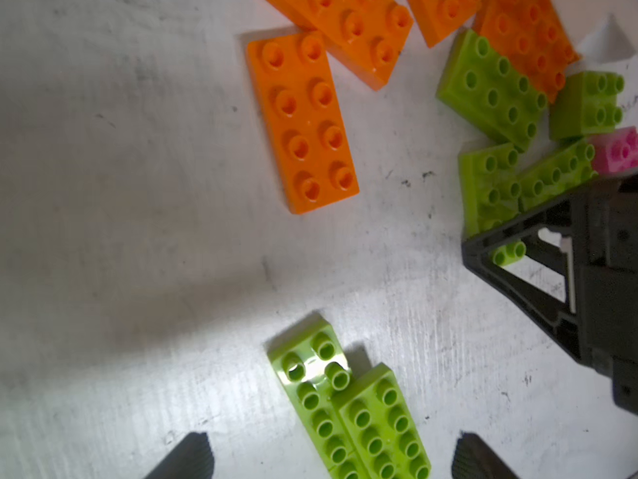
Operator: If the pink brick located at (620, 145) were spun around to face directly away from the small green square brick located at (493, 96), which side of the picture would it be facing, right or left?
Options: right | left
Robot: right
Operator: Is more or less of the small green square brick located at (493, 96) found on the photo's left half than on its right half?
Options: more | less
Robot: less
Operator: If this image were mirrored top-to-bottom, would the pink brick located at (620, 145) then be to the left or right of the orange brick located at (291, 72)?
Options: left | right
Robot: right
Operator: Towing the orange brick located at (291, 72) and the pink brick located at (620, 145) away from the lens together, is the orange brick located at (291, 72) the trailing one?
Options: yes | no
Robot: yes
